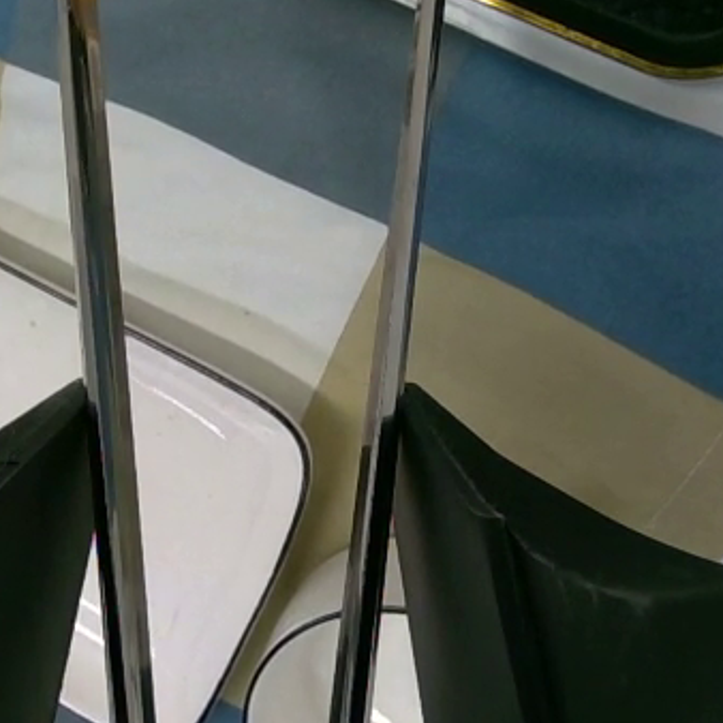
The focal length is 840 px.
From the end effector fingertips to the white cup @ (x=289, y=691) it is 16.2 cm.
